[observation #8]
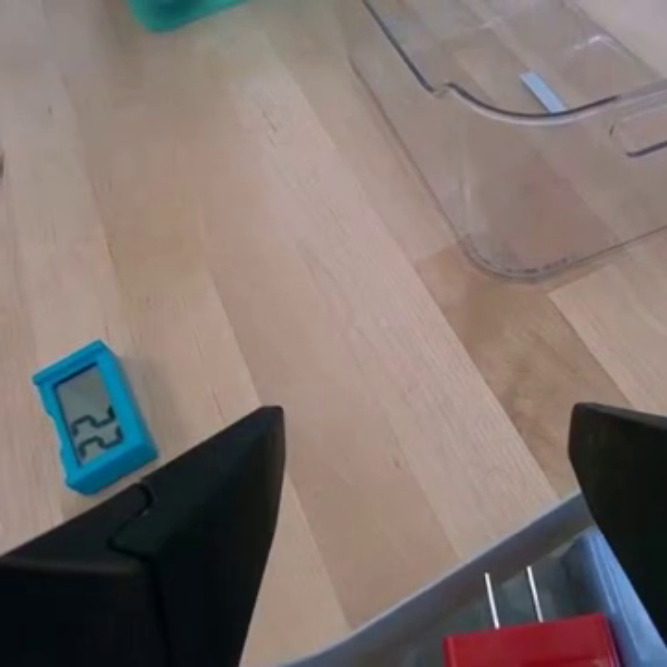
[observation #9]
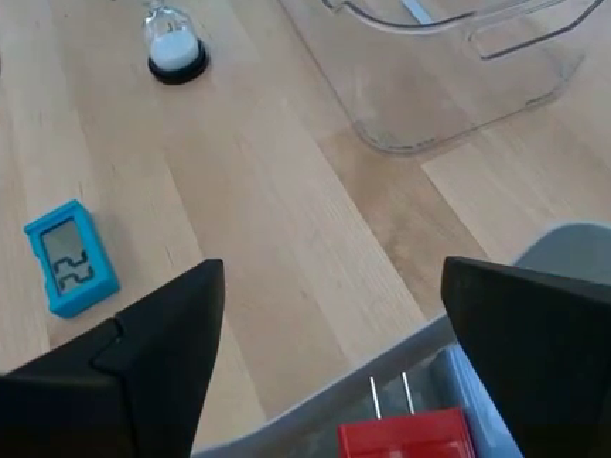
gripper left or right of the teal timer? right
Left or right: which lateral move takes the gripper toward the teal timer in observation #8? left
